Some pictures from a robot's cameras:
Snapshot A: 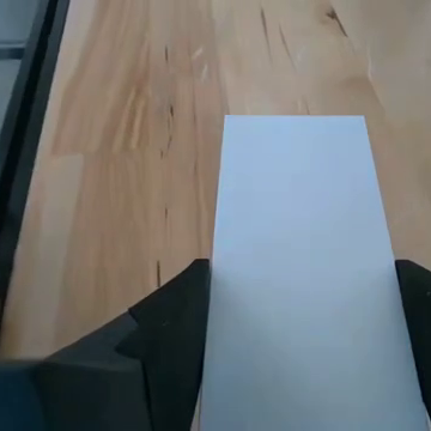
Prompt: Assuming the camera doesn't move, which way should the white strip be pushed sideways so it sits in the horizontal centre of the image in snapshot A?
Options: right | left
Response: left

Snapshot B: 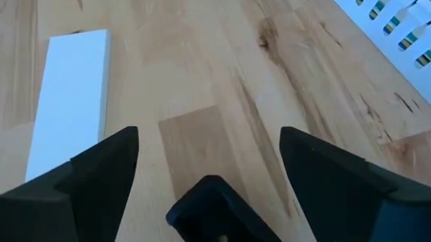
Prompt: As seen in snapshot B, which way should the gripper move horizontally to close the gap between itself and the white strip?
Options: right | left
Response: left

